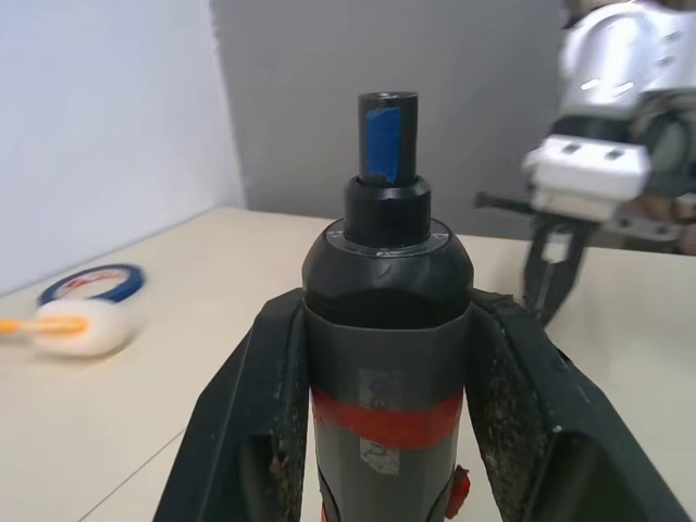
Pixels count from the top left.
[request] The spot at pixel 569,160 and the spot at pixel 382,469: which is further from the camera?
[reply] spot at pixel 569,160
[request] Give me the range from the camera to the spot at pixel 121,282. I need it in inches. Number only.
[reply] 21.4
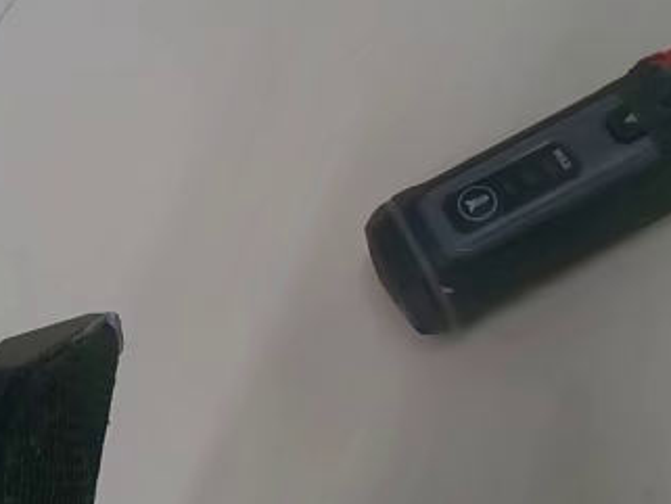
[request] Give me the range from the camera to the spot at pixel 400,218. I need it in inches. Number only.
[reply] 6.7
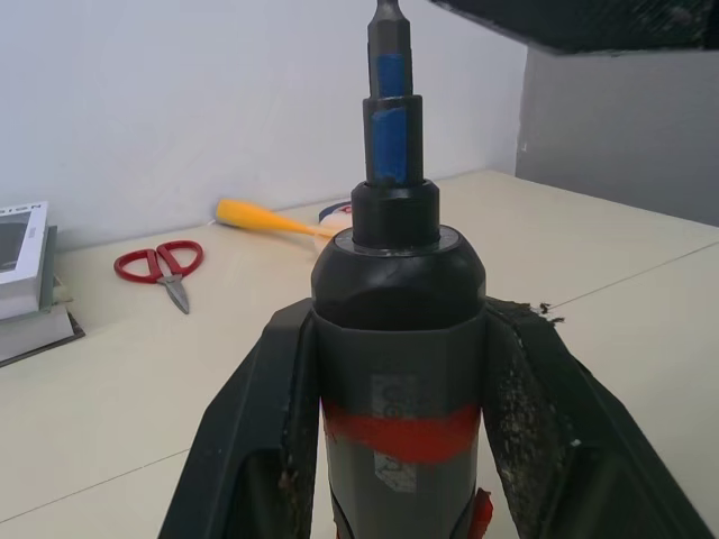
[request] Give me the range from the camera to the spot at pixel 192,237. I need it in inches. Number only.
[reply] 22.2
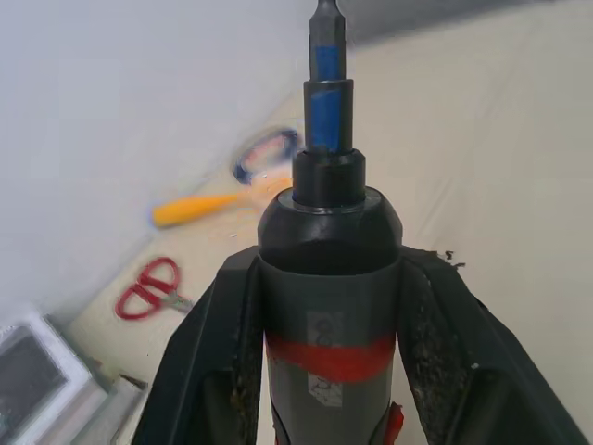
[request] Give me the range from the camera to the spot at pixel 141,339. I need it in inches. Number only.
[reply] 15.9
